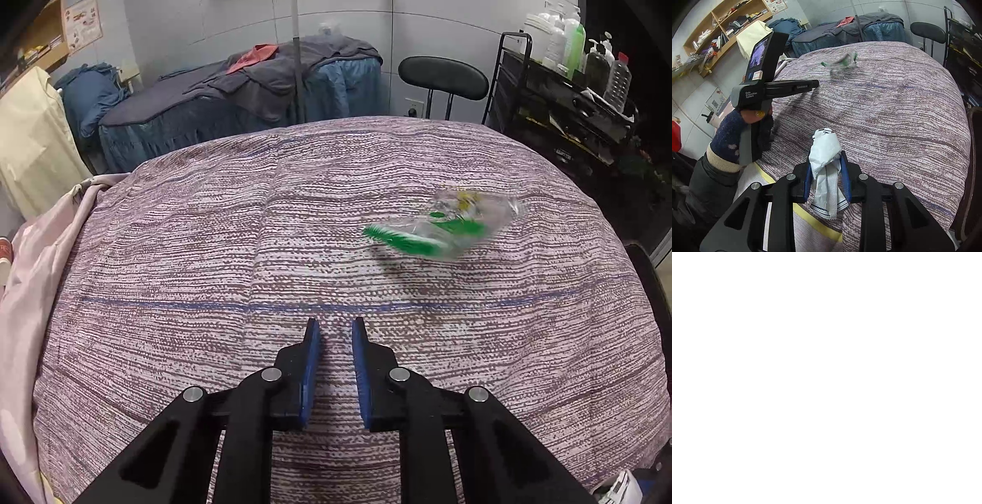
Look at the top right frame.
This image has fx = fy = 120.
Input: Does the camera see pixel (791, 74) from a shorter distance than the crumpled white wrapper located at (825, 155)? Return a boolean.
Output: false
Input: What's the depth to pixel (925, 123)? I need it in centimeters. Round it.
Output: about 12 cm
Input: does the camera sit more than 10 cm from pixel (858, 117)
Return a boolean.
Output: true
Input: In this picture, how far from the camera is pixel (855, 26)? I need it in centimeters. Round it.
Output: about 53 cm
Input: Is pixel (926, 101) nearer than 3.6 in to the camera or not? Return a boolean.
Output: false
